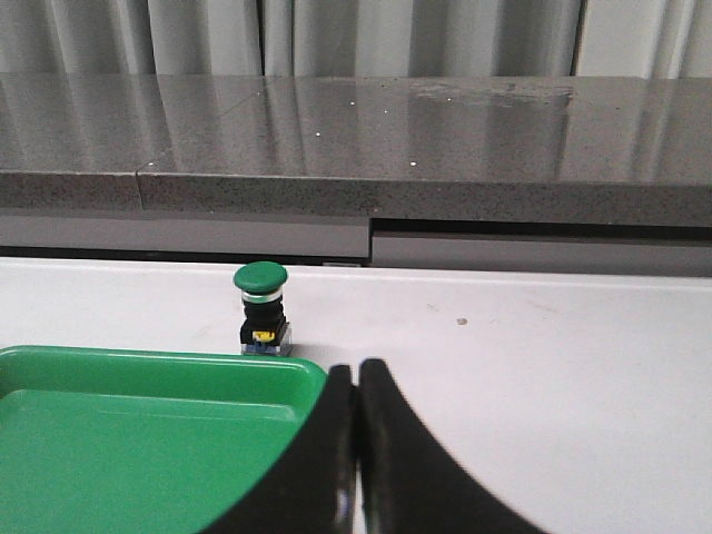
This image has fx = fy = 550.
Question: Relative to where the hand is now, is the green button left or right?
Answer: Left.

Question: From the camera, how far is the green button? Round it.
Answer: 39 cm.

